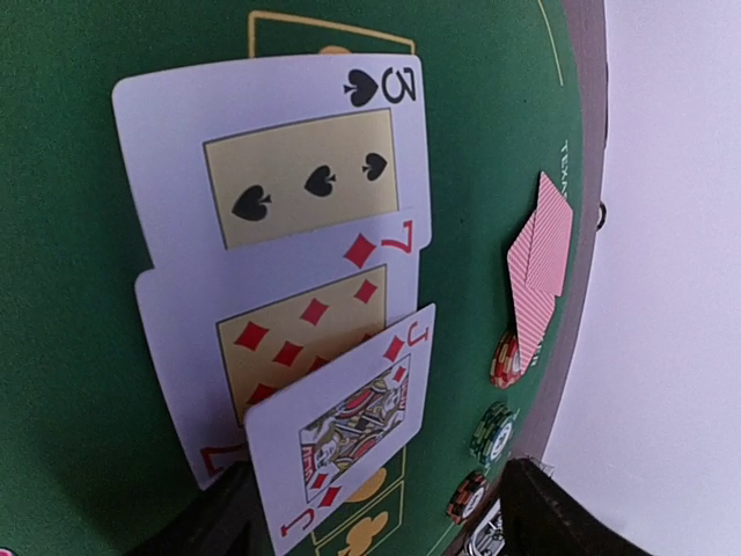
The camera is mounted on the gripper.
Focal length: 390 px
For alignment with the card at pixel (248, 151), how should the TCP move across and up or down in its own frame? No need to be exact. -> 3 centimeters left; 8 centimeters up.
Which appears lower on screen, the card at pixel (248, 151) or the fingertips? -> The fingertips.
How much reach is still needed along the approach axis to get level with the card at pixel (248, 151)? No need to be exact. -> 2 centimeters.
